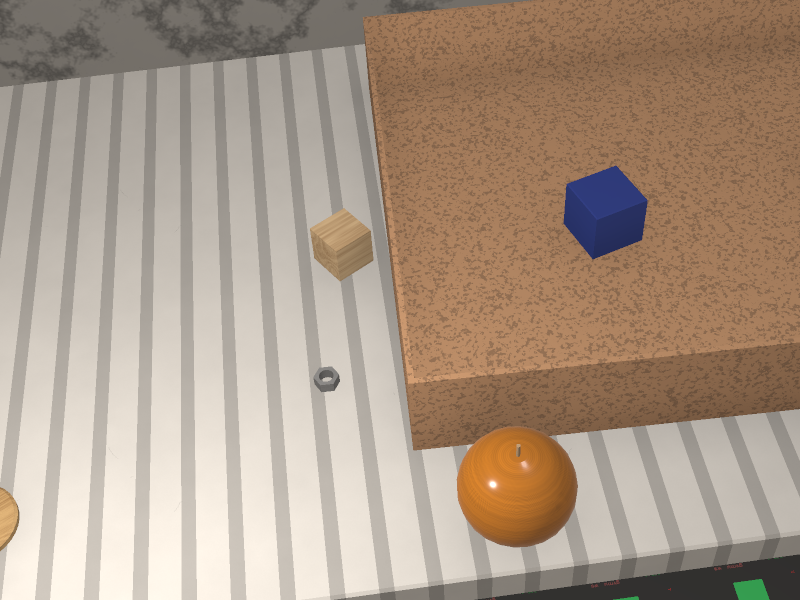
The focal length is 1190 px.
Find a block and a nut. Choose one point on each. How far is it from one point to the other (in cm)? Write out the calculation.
Block: at (604, 212), depth ~ 89.0 cm
Nut: at (324, 374), depth ~ 85.7 cm
Gap across the image ~ 23.9 cm
Depth gap = 89.0 - 85.7 = 3.3 cm
Total distance = sqrt(gap across the image**2 + depth gap**2) = sqrt(23.9**2 + 3.3**2) = 24.1 cm
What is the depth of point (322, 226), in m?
0.915
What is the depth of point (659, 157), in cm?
99.2
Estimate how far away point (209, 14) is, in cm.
122.9
